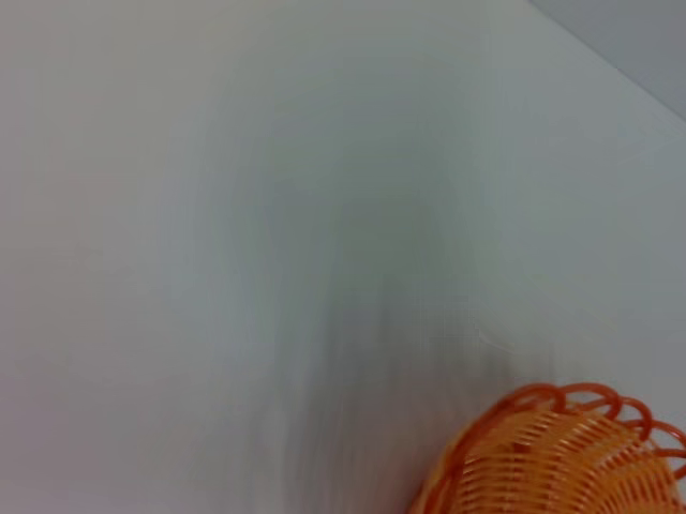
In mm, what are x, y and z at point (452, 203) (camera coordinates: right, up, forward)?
(50, 24, 281)

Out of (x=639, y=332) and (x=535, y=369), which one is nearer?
(x=535, y=369)

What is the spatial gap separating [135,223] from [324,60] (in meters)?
0.104

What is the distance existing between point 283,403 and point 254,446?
0.017 meters

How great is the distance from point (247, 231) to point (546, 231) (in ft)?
0.553

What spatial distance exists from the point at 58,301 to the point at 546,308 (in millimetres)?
217

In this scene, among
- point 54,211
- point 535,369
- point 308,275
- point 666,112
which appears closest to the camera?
point 54,211

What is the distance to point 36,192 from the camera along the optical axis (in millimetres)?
177

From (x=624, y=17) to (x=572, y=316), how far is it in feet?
0.576

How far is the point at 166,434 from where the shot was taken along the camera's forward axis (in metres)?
0.184

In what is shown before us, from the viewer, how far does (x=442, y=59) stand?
0.974ft

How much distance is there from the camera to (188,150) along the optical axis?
0.680 feet

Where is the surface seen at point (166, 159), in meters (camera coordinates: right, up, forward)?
(-0.052, 0.031, 0.202)

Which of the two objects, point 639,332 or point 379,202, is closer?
point 379,202

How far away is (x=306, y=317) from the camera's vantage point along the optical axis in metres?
0.222

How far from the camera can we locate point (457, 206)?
0.283 meters

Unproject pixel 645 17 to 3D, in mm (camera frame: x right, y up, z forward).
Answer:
(172, 135, 365)

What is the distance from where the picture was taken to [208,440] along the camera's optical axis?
0.191 metres

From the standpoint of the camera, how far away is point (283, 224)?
22.4 centimetres

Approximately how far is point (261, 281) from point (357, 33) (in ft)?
0.382

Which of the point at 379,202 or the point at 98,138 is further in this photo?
the point at 379,202

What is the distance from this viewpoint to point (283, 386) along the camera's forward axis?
0.211m

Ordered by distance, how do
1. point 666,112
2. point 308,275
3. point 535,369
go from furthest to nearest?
point 666,112 → point 535,369 → point 308,275
